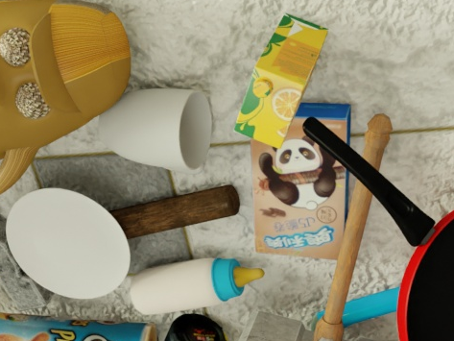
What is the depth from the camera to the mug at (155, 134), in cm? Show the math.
Edge pixels: (97, 129), (212, 129)
True size across the view ≈ 10.7 cm
Apparent size = 212 - 97 = 115 px
Focal length ≈ 880 px
Distance = focal length · true size / apparent size = 880 · 10.7 / 115 = 81.9 cm
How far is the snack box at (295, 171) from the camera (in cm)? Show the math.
Edge pixels: (303, 102), (303, 257)
True size across the view ≈ 14.4 cm
Apparent size = 257 - 102 = 155 px
Distance = focal length · true size / apparent size = 880 · 14.4 / 155 = 81.8 cm
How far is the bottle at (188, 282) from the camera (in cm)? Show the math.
Edge pixels: (130, 295), (264, 272)
True size across the view ≈ 14.1 cm
Apparent size = √((264 - 130)² + (295 - 272)²) = 136 px
Distance = focal length · true size / apparent size = 880 · 14.1 / 136 = 91.2 cm
